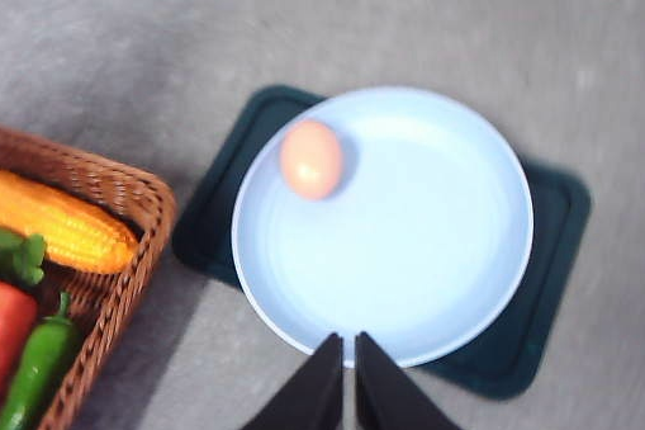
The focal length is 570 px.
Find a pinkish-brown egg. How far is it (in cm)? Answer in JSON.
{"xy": [312, 159], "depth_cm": 38.6}
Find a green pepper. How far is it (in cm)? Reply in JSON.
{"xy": [19, 397], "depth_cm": 34.2}
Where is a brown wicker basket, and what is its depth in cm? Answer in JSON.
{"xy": [148, 197], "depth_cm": 37.4}
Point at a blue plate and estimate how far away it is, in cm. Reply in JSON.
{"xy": [418, 245], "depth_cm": 39.0}
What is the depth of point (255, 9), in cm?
50.6
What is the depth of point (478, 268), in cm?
37.4
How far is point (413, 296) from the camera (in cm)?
37.6
